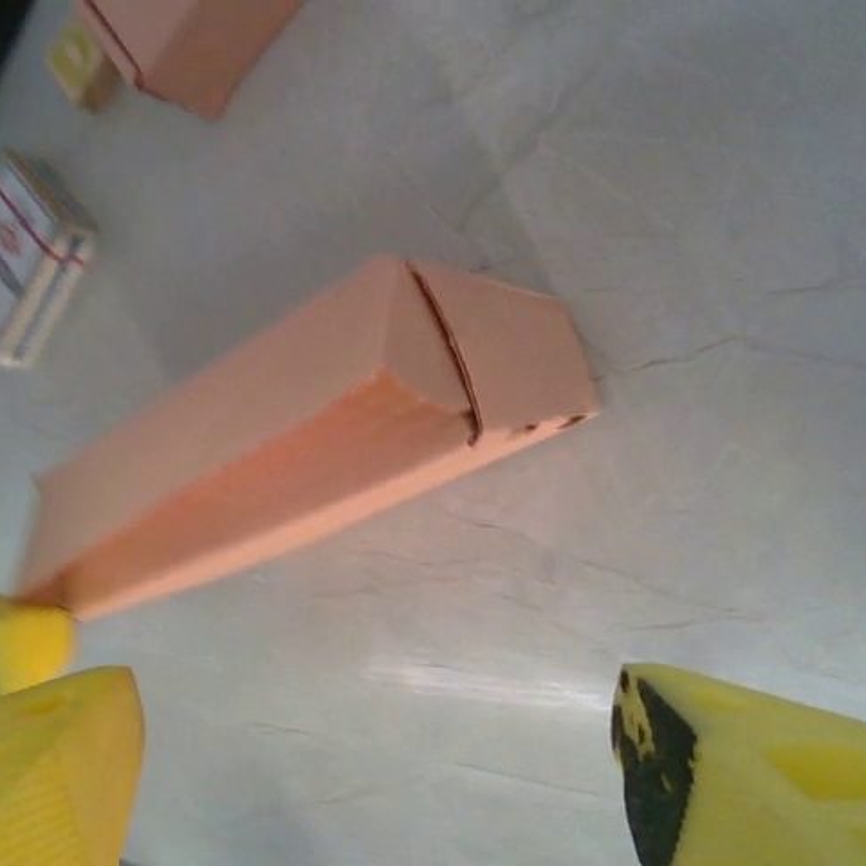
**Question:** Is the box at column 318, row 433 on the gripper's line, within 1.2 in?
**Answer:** yes

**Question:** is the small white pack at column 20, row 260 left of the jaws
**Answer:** yes

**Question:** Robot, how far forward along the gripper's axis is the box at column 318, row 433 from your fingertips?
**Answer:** 58 mm

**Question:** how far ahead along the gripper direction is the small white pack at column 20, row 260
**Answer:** 273 mm

